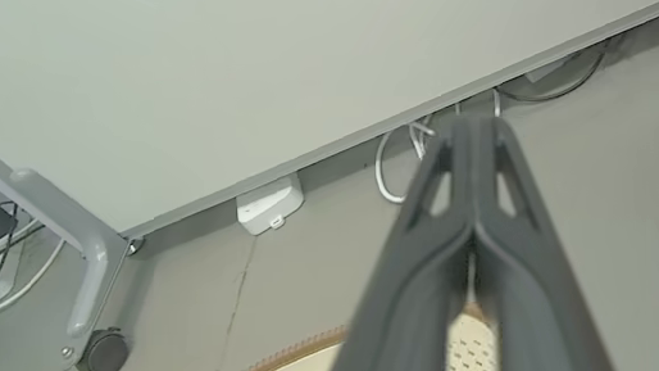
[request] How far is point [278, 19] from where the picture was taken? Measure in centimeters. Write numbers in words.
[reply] Seventy-four centimetres
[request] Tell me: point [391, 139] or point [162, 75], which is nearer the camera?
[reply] Point [162, 75]
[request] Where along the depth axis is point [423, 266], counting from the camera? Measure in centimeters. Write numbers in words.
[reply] Eight centimetres
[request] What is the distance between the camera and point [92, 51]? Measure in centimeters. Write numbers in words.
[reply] Eighty centimetres
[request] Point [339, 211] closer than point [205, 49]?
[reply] No
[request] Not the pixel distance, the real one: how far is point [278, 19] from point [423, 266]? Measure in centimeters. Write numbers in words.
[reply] Seventy centimetres
